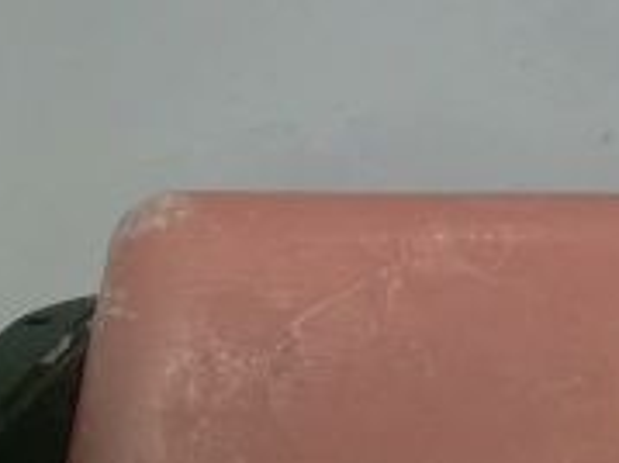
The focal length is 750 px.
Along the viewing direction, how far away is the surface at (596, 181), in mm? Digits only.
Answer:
154
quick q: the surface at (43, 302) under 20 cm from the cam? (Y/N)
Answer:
Y.
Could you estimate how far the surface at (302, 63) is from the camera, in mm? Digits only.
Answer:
176
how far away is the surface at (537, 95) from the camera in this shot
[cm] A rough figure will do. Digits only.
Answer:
17
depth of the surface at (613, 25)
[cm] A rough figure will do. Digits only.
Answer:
18
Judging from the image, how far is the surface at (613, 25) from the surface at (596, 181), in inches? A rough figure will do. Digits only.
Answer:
2
